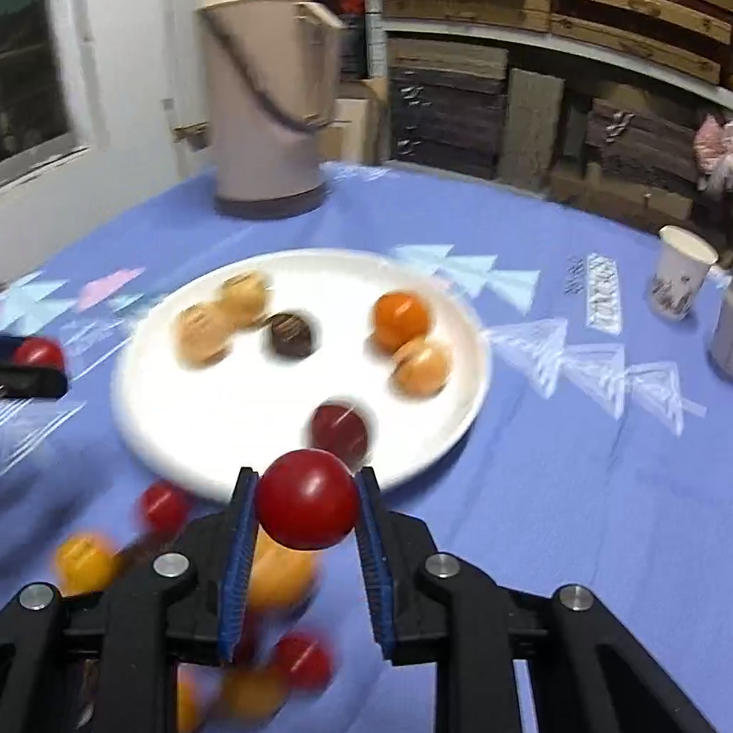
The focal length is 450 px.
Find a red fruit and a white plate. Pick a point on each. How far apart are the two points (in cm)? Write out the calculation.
Red fruit: at (308, 495), depth ~ 10.7 cm
White plate: at (236, 413), depth ~ 30.1 cm
Gap across the image ~ 4.7 cm
Depth gap = 30.1 - 10.7 = 19.4 cm
Straight-line distance = sqrt(gap across the image**2 + depth gap**2) = sqrt(4.7**2 + 19.4**2) = 20.0 cm
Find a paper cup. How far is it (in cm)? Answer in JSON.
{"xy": [674, 269], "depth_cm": 33.2}
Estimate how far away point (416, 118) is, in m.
1.275
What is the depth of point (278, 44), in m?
0.423
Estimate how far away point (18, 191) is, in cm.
109.6
